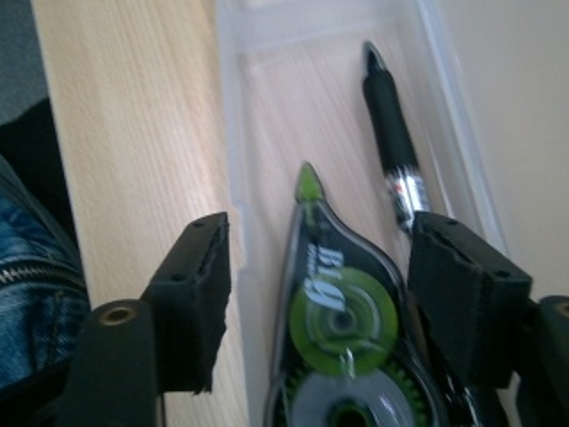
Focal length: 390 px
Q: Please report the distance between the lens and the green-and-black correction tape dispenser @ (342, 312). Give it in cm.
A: Maybe 9.0 cm.
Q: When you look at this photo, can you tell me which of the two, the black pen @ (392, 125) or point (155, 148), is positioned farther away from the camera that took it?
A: The farther one is point (155, 148).
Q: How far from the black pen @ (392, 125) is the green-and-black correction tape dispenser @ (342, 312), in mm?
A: Somewhere around 72 mm.
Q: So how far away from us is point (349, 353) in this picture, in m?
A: The camera is 0.087 m from point (349, 353).
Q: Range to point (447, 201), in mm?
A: Roughly 132 mm.
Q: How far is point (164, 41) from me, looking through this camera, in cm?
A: About 17.0 cm.
